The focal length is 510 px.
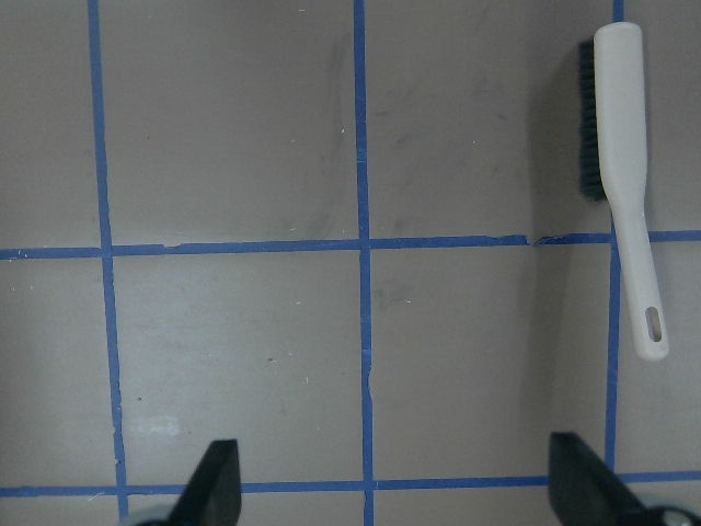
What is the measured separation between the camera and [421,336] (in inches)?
19.20

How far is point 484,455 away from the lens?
50.0 cm

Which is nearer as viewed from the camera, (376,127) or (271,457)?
(376,127)

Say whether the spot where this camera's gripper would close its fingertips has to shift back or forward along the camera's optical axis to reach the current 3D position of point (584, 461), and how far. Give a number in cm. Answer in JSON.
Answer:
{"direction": "back", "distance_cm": 3.4}

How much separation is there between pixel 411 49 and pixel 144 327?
360mm

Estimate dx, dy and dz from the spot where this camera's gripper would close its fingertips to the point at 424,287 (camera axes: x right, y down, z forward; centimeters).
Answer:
(5.7, -3.6, 32.2)

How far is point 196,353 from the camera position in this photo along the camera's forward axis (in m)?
0.49

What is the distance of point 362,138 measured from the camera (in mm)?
469

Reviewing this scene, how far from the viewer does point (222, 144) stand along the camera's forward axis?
1.540 ft

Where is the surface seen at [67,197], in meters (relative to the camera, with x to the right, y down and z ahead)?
(-0.266, -0.063, 0.475)

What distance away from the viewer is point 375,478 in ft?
1.65

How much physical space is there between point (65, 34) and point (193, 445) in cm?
40.3

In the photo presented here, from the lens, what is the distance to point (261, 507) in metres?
0.51

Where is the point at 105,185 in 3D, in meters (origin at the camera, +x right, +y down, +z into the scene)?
(-0.230, -0.074, 0.474)

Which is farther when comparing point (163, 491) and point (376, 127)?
point (163, 491)

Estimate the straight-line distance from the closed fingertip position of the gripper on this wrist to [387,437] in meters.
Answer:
0.36

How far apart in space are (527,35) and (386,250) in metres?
0.23

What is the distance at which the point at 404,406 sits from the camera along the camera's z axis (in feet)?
1.62

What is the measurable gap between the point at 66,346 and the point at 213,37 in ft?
1.06

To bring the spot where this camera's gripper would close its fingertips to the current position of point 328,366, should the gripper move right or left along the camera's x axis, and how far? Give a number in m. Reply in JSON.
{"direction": "left", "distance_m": 0.035}

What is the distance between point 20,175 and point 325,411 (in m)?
0.36

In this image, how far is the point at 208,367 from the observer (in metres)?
0.49

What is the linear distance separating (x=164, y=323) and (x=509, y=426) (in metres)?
0.35

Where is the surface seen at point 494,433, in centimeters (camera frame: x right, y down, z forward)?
(14.0, 16.5, 49.7)
